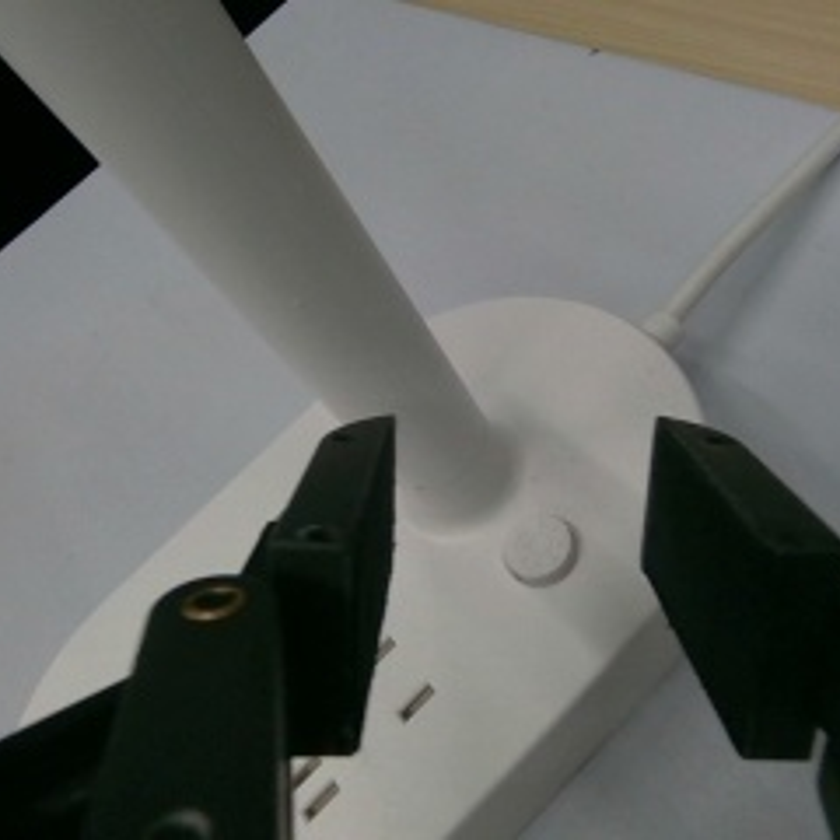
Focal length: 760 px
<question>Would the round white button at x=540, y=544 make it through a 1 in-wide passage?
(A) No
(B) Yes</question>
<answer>(B) Yes</answer>
